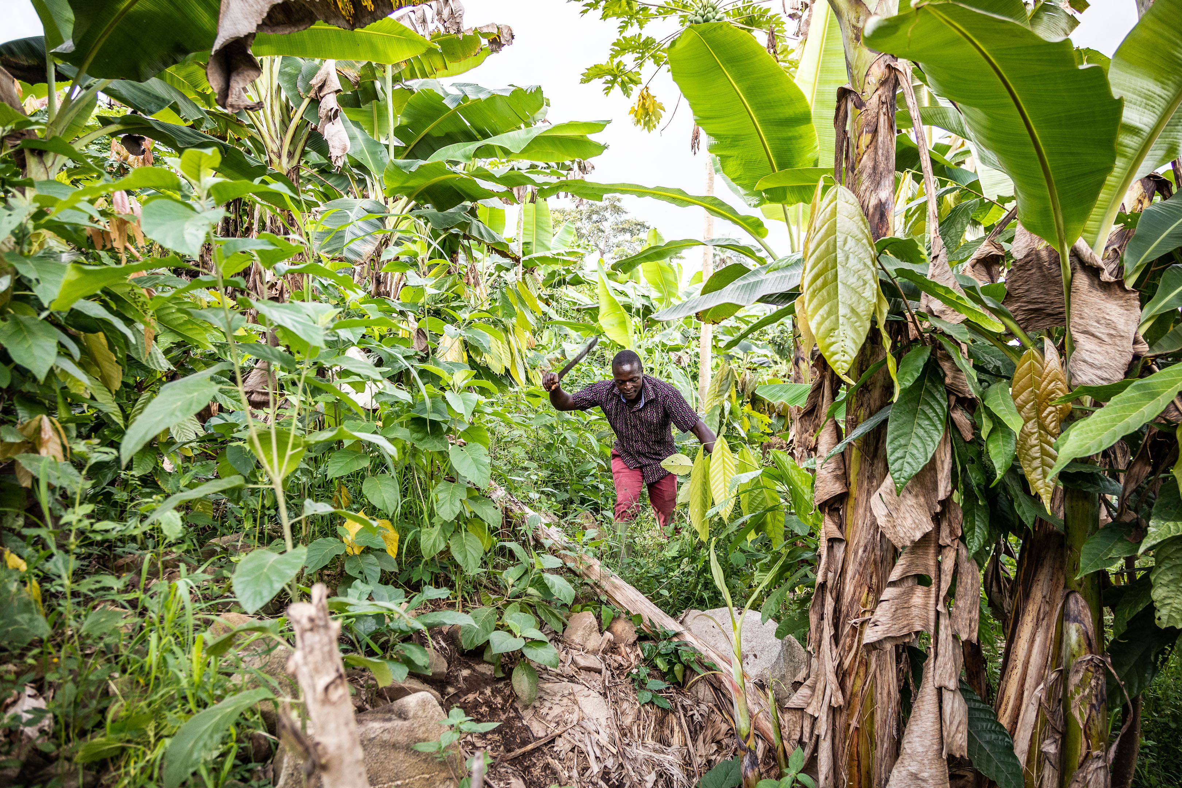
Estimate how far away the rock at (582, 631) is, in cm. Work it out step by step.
Edge pixels: (588, 611), (588, 650)
Physical size: about 17.1 cm
Apparent size = 650 - 611 = 39 px
Focal length: about 580 px
Distance from the camera = focal length * physical size / apparent size = 580 * 17.1 / 39 = 254.3 cm
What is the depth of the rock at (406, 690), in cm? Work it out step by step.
Edge pixels: (378, 690), (440, 694)
Physical size: about 19.2 cm
Apparent size = sqrt((440 - 378)^2 + (694 - 690)^2) = 62 px
Distance from the camera = focal length * physical size / apparent size = 580 * 19.2 / 62 = 179.6 cm
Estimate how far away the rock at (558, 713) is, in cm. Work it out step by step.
Edge pixels: (518, 707), (608, 708)
Physical size: about 33.8 cm
Apparent size = sqrt((608 - 518)^2 + (708 - 707)^2) = 90 px
Distance from the camera = focal length * physical size / apparent size = 580 * 33.8 / 90 = 217.8 cm
